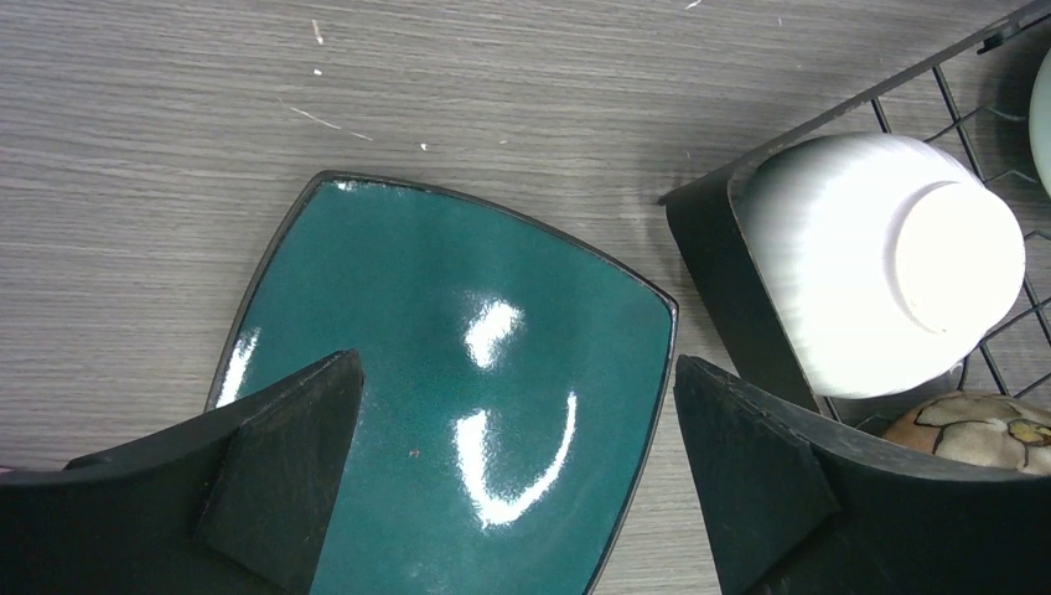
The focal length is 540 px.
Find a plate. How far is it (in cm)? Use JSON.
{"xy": [505, 327], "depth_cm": 23.6}
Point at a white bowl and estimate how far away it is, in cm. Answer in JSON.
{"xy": [885, 238], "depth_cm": 18.4}
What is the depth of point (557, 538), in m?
0.24
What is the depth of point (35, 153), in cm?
21.9
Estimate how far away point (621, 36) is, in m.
0.26
